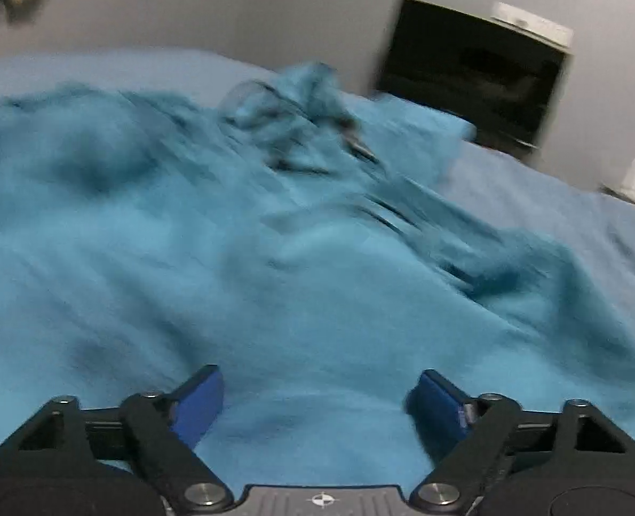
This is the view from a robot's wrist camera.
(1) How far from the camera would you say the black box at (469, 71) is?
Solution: 1.55 m
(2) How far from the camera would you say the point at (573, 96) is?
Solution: 1.47 m
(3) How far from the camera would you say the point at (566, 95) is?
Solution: 1.48 m
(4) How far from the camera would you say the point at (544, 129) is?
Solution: 1.59 m
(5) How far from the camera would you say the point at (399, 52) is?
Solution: 1.68 m
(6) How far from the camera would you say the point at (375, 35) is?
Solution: 1.90 m
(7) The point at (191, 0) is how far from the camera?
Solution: 1.96 m
